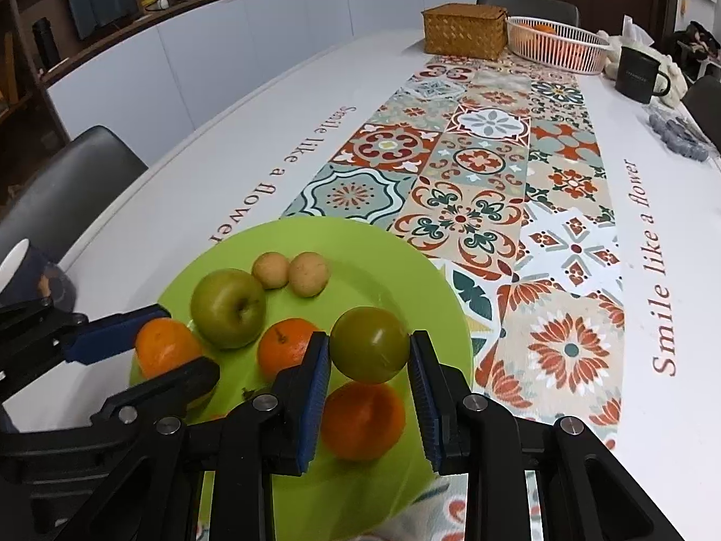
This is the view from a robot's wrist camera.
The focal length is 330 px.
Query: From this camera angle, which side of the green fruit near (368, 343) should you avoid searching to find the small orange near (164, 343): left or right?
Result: right
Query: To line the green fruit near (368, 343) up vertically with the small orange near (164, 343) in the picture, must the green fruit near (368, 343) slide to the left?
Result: yes
